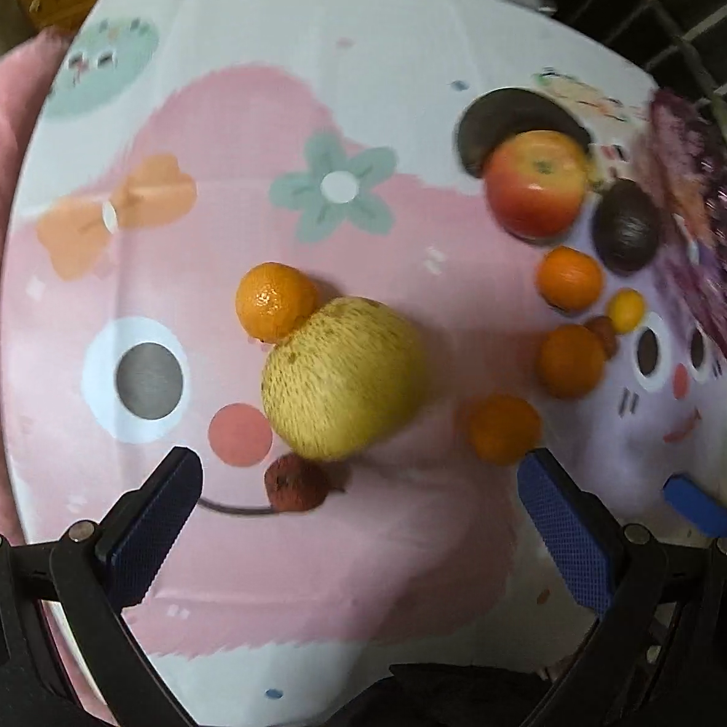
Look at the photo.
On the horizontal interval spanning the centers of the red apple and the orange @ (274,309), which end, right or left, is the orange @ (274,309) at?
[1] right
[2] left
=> [2]
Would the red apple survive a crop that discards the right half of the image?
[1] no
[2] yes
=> [1]
